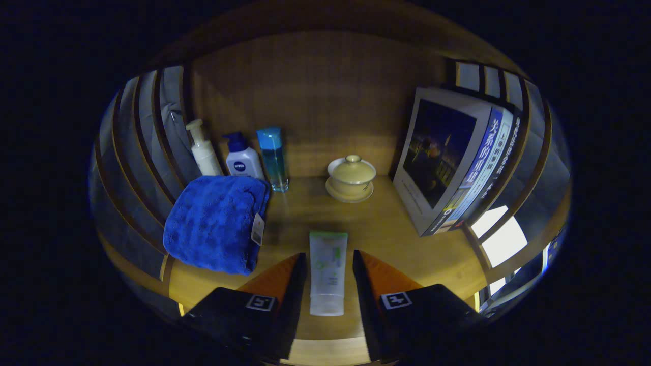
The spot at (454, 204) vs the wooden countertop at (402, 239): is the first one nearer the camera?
Yes
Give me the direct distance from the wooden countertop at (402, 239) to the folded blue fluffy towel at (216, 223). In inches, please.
11.9 in
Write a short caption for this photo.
Gripper reaching into a wooden shelf of toiletries and books
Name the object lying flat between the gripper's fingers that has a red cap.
A tube, but its end is green, not red
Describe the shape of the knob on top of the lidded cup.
Small and round
